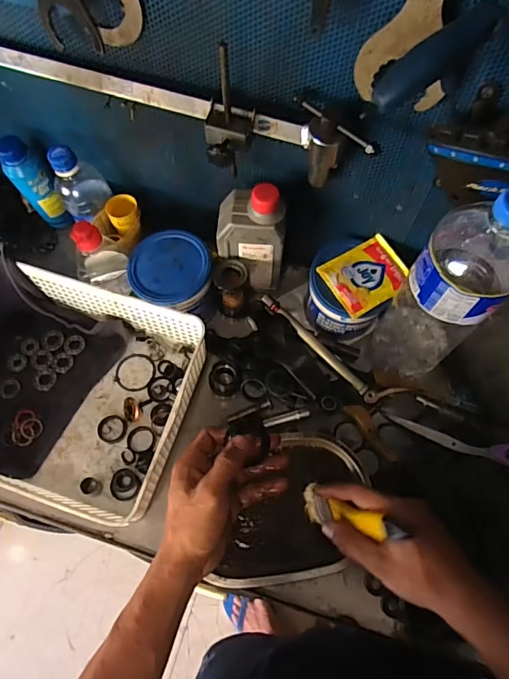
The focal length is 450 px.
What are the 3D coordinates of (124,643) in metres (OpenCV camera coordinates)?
(-0.103, 0.239, 0.357)

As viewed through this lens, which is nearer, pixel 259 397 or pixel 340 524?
pixel 340 524

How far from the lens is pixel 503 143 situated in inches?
14.01

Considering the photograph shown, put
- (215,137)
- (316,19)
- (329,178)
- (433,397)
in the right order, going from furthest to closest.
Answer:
1. (433,397)
2. (329,178)
3. (215,137)
4. (316,19)

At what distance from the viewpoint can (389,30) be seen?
340 mm

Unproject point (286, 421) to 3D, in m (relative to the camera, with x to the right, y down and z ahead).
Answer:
(0.040, 0.102, 0.565)

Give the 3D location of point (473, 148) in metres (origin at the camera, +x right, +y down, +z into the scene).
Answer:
(0.180, -0.157, 0.372)

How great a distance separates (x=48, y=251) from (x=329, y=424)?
475mm

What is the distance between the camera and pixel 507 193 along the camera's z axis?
334 mm

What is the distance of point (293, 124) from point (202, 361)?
297 millimetres

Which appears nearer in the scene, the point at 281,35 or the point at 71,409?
the point at 281,35

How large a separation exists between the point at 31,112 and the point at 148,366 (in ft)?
1.122

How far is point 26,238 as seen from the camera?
0.663 metres

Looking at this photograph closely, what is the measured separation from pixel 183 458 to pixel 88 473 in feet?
0.568

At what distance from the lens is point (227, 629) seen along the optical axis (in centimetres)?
119.2

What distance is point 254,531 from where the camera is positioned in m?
0.530

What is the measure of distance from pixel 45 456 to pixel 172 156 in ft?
1.299

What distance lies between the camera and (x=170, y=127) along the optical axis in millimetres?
508

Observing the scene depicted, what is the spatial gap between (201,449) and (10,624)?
116.3 cm

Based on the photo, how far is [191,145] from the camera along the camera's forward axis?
1.717 feet

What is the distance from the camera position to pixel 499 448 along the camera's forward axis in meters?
0.513

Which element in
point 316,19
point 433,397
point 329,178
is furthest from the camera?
point 433,397

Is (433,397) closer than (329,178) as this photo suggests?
No
